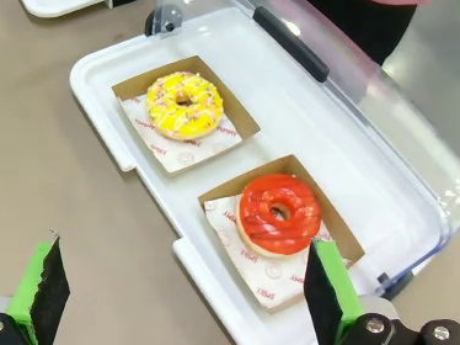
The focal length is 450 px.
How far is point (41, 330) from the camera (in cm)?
10.6
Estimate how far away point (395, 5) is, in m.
0.759
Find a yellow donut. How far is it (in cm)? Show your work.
Position in the image: (182, 102)
Edges: (151, 117), (218, 94)
Size in pixels = sqrt((218 - 151)**2 + (117 - 94)**2) = 71 px
Actual size ~ 8.8 cm
Distance = focal length * actual size / size in pixels = 450 * 8.8 / 71 = 55.8 cm
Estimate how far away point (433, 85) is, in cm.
194.3
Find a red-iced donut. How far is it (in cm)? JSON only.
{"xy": [278, 222], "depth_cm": 43.9}
